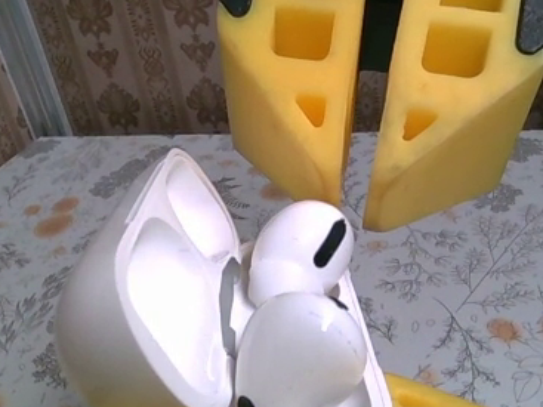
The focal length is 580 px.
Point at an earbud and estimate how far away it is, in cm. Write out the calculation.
Pixel: (301, 354)
Edge pixels: (237, 363), (361, 378)
Span in pixels = √((361 − 237)² + (378 − 363)²) = 125 px
Physical span ≈ 1.4 cm
Depth = focal length × physical span ÷ span in pixels = 580 × 1.4 ÷ 125 = 6.5 cm
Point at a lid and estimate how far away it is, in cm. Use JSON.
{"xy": [150, 292], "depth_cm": 6.4}
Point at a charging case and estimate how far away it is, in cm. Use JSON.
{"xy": [179, 258], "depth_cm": 7.6}
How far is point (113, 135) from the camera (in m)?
0.854
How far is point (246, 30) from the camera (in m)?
0.101
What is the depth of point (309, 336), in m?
0.063
